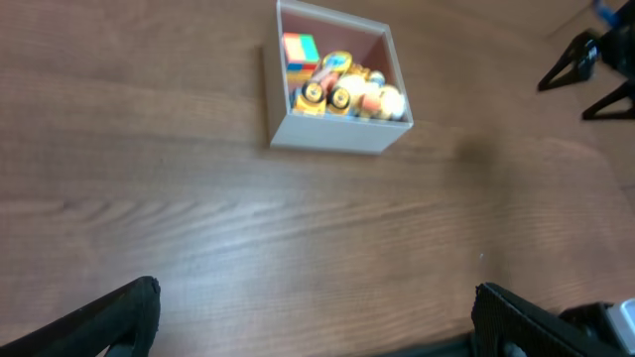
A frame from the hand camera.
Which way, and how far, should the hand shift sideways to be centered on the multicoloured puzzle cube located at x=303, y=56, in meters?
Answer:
0.02 m left
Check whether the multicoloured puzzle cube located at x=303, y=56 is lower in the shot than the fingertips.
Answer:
no
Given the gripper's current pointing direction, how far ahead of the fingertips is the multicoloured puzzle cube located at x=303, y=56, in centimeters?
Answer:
45 cm
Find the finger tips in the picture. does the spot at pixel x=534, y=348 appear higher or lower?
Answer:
lower
